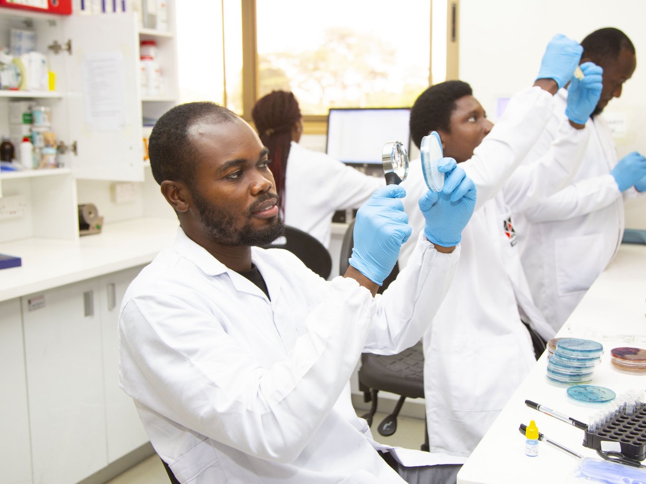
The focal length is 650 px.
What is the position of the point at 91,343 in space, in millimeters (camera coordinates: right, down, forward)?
(-818, 360, 2342)

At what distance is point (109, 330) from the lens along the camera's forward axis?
2410 millimetres

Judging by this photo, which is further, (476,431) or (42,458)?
(42,458)

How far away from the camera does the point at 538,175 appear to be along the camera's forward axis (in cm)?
196

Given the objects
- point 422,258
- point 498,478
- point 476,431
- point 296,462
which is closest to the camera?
point 498,478

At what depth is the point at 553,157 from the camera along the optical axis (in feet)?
6.31

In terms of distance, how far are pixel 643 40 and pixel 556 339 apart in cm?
195

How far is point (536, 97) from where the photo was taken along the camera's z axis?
1.61 metres

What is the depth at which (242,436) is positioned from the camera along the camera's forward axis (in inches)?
36.3

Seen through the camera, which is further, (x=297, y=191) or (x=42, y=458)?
(x=297, y=191)

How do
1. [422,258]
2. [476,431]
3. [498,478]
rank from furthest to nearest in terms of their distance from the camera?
[476,431], [422,258], [498,478]

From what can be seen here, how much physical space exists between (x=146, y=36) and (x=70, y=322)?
1.41 m

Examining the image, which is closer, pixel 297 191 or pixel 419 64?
pixel 297 191

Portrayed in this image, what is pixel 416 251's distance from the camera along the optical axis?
4.28 ft

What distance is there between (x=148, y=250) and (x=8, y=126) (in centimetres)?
79

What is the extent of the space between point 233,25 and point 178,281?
3.07 meters

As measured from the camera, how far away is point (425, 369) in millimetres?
1656

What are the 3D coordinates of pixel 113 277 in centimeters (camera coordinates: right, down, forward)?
(-76, 13, 242)

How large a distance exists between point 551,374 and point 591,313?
1.79 ft

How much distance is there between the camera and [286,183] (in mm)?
2765

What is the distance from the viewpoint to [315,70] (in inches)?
144

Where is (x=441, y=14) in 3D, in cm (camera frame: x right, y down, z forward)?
(60, -115, 324)

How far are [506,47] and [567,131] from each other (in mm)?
1255
